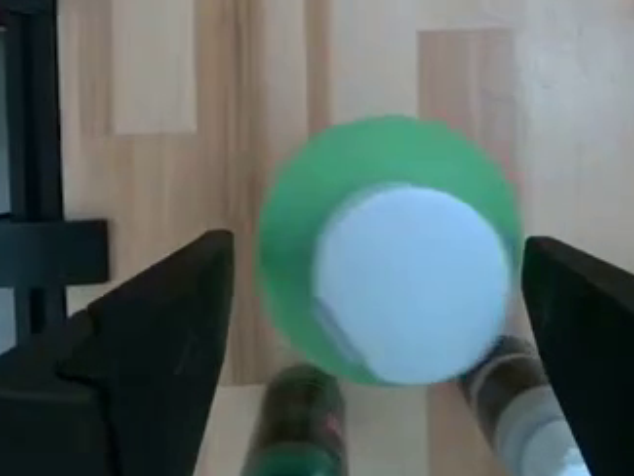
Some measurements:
Q1. which way does the bottle at [293, 461] need to move to get to the white cap at [410, 258]? left or right? Answer in JSON.
A1. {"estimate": "right"}

Q2. If the robot picked up the white cap at [410, 258], which way would it have to carry it in the image to reach the bottle at [293, 461], down or up? Answer in JSON.
A2. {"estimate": "down"}

Q3. Is the gripper opening of 4 cm too narrow to fit around the white cap at [410, 258]? Answer in JSON.
A3. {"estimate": false}

